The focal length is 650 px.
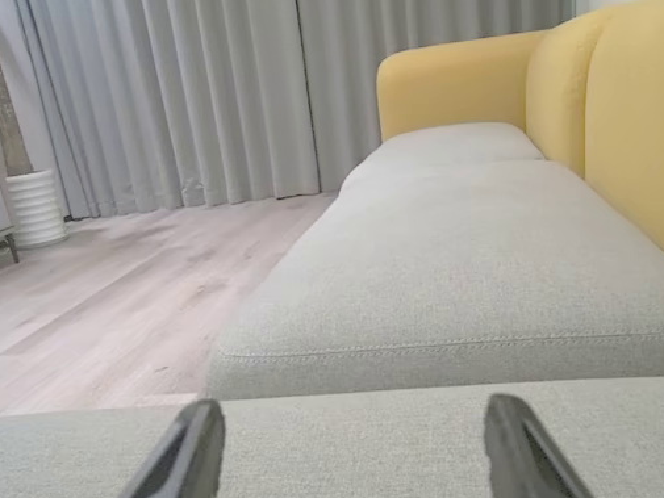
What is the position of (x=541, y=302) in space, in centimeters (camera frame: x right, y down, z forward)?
(21.3, 5.5, 65.7)

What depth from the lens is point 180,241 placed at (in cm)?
310.1

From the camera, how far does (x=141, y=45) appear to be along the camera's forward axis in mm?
3928

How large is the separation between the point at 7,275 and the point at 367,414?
9.431 ft

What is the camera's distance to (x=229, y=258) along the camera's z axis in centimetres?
263.2

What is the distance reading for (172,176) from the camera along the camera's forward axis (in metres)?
4.093

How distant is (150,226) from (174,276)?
122.9 cm

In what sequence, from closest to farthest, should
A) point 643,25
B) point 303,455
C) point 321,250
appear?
point 303,455 < point 321,250 < point 643,25

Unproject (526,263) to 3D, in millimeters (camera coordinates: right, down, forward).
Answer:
(224, 17, 750)

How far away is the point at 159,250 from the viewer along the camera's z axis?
9.781 ft

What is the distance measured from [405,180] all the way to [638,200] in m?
0.497

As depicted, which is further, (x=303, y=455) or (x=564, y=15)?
(x=564, y=15)

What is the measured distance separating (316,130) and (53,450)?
357.5 cm

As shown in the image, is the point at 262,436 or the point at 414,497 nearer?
the point at 414,497

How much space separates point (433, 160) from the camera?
1.803 m

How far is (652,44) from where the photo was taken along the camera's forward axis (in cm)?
103.2

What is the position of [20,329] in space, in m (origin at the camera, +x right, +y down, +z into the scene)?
(-0.988, 0.254, 2.054)

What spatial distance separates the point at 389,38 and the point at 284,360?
3.319m

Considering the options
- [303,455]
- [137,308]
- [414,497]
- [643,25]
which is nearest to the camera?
[414,497]

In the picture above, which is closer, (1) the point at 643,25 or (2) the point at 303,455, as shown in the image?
(2) the point at 303,455

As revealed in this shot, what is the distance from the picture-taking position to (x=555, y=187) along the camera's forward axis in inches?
47.09

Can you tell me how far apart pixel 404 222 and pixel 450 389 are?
57.5 cm

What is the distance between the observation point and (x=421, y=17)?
367.8 centimetres
